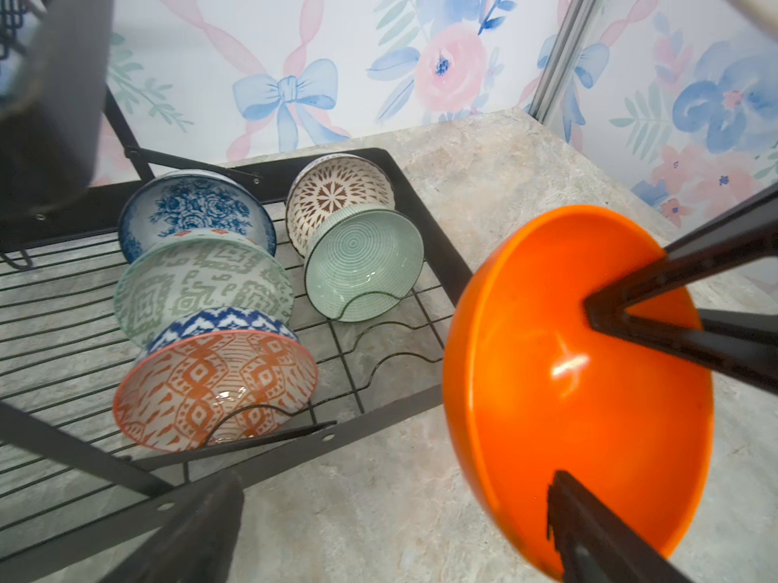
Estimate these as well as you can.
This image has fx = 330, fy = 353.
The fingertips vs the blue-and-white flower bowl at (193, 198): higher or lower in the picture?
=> lower
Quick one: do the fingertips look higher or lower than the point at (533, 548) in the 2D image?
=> higher
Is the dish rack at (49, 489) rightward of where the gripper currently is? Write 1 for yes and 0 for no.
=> 0
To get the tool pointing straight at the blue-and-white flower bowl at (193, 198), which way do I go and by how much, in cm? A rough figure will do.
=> left by 18 / up by 3
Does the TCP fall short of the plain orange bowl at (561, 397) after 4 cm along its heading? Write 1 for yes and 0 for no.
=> 1
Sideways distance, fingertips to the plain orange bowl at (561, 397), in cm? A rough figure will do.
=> right by 8
